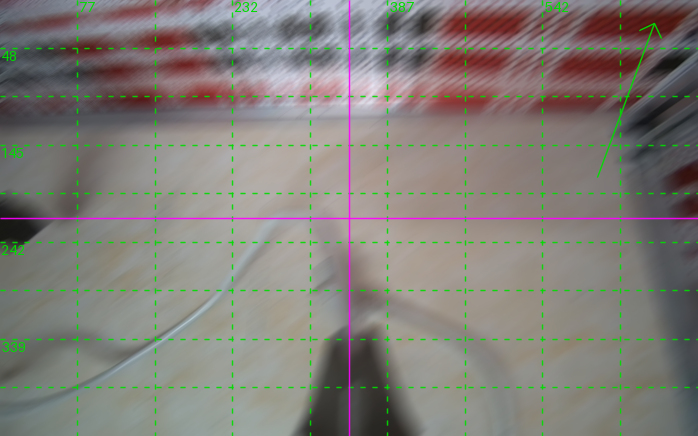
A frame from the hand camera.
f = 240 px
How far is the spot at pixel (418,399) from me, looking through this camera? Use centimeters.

approximately 20.5 centimeters

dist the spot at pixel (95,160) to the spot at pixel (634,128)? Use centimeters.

approximately 68.0 centimeters

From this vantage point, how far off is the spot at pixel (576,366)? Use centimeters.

approximately 19.5 centimeters

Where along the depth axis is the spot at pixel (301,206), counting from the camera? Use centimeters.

approximately 27.6 centimeters

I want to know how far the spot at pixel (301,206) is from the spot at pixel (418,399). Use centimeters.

approximately 20.3 centimeters

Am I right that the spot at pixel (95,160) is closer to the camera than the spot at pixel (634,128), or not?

no

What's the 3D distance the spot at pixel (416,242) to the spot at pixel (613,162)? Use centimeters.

approximately 20.3 centimeters

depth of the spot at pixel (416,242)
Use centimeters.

approximately 24.3 centimeters

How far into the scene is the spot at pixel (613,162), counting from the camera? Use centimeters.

approximately 23.6 centimeters

